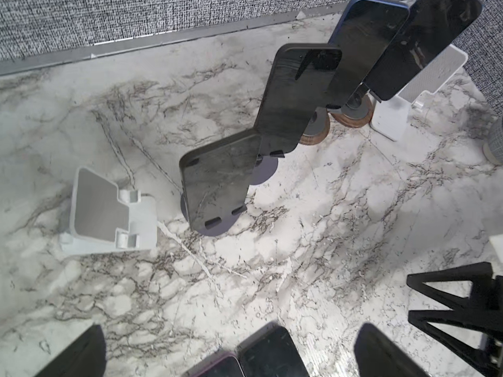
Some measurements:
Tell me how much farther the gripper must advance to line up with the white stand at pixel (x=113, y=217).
18.6 centimetres.
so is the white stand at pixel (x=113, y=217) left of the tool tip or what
Yep.
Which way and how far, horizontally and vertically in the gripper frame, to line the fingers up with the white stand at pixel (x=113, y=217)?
Left 12.3 centimetres, then down 6.9 centimetres.
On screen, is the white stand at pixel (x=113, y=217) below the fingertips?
Nope.
